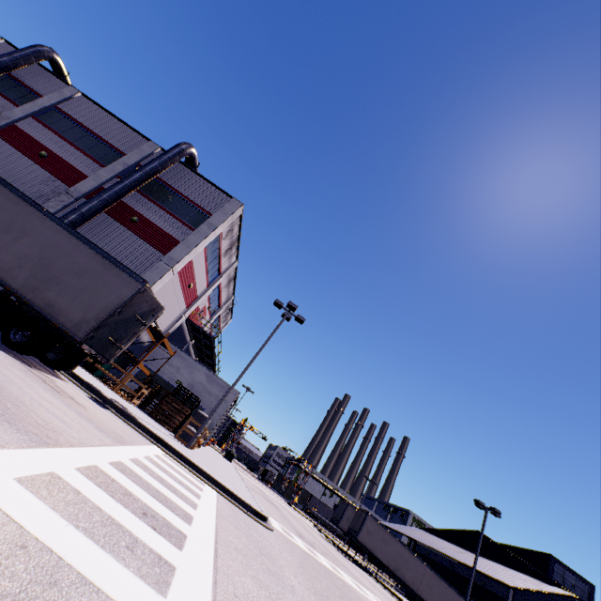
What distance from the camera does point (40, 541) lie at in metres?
2.39

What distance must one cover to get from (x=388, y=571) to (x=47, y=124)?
5397 centimetres

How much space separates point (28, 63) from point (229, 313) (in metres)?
29.3

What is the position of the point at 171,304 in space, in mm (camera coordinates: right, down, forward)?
(-10031, 328, 23344)

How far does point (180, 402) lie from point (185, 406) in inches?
90.6

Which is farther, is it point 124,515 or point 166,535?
point 166,535

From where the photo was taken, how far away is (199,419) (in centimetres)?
1791

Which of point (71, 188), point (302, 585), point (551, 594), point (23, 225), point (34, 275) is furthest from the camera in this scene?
point (551, 594)

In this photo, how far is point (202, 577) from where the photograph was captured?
12.4 ft

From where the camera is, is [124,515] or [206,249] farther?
[206,249]

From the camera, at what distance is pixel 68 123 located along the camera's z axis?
22.7 m

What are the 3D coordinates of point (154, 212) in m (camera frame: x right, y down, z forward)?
(-10.27, -6.17, 21.12)

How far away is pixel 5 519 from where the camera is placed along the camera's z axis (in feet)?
7.68

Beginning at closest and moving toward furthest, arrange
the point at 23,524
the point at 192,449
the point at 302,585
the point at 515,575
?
the point at 23,524 → the point at 302,585 → the point at 192,449 → the point at 515,575

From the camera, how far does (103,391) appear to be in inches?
514

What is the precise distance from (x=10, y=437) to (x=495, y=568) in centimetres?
4290

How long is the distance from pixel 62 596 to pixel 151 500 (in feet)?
11.7

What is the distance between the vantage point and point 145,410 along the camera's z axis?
73.2 ft

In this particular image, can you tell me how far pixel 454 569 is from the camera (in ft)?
121

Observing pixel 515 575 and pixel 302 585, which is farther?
pixel 515 575

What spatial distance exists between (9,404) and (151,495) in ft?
9.03

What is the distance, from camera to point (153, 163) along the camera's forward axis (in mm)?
20547

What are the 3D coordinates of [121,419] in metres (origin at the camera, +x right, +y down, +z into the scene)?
(-6.70, 4.45, 11.25)
